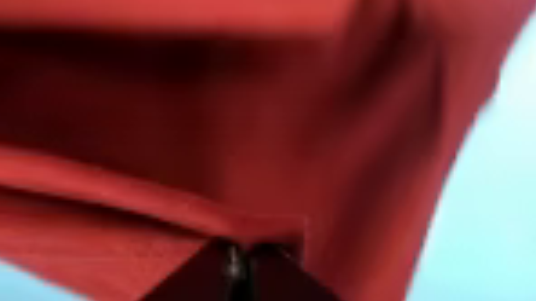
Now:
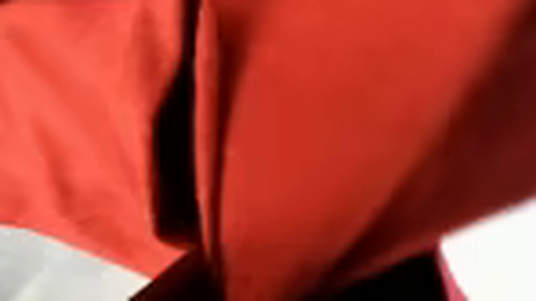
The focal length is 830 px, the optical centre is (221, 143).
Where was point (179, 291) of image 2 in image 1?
on the gripper
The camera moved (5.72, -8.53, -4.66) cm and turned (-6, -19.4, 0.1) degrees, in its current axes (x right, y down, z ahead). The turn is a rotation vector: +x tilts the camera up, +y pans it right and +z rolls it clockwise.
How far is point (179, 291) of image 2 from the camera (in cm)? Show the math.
Match in image 1: it moves with the camera, so can't triangulate
Estimated depth ≈ 13.1 cm
